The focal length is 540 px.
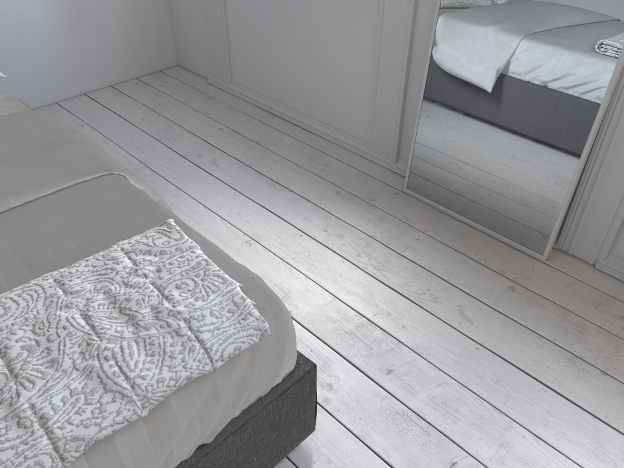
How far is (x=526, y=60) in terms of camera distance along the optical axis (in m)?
1.81

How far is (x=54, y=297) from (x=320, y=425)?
2.63 ft

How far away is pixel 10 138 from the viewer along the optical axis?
62.8 inches

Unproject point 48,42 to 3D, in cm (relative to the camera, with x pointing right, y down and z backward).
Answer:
(-143, -103, -294)

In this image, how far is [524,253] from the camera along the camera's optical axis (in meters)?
2.07

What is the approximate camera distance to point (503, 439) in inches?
57.4

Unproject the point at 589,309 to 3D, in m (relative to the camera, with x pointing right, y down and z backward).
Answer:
(0.95, 0.26, -1.84)

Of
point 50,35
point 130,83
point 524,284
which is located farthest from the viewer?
point 130,83

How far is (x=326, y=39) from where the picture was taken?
2.53m

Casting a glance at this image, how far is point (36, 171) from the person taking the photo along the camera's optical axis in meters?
1.45

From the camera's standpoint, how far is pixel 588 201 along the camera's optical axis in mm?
1926

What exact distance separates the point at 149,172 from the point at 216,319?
1655mm

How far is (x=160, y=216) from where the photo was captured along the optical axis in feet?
4.47

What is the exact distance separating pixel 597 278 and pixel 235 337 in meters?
1.51

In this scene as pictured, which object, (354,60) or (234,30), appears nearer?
(354,60)

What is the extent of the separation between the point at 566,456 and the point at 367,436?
522 mm

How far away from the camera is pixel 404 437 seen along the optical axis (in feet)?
4.80

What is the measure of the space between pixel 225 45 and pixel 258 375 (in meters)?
2.42

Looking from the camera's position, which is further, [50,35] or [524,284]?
[50,35]

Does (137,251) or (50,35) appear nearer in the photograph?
(137,251)

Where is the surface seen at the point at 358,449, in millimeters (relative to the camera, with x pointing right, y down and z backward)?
(122, 577, -1435)

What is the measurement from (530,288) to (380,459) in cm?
88

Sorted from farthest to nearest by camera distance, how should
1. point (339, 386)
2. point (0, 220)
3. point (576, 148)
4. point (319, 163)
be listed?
point (319, 163) > point (576, 148) > point (339, 386) > point (0, 220)
